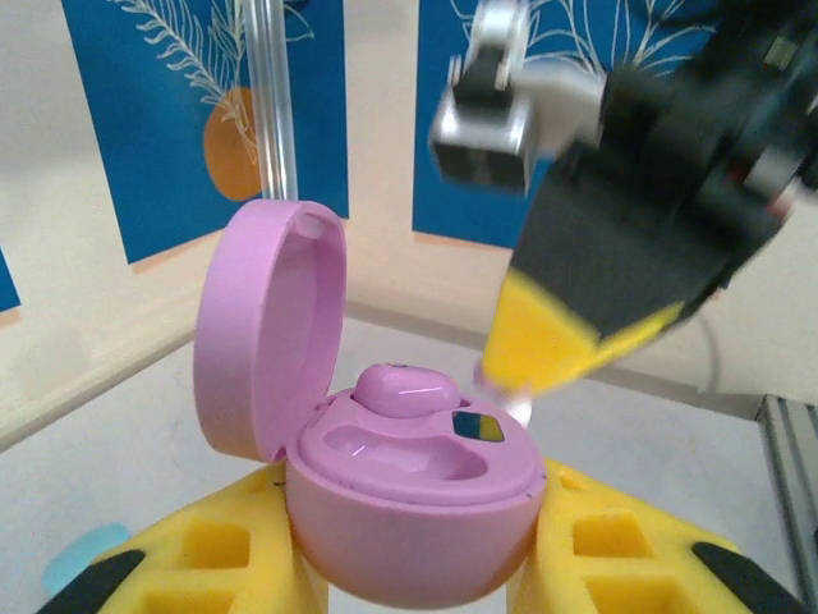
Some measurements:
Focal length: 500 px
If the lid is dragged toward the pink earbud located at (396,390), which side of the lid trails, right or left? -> left
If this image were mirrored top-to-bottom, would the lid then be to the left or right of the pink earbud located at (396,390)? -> left
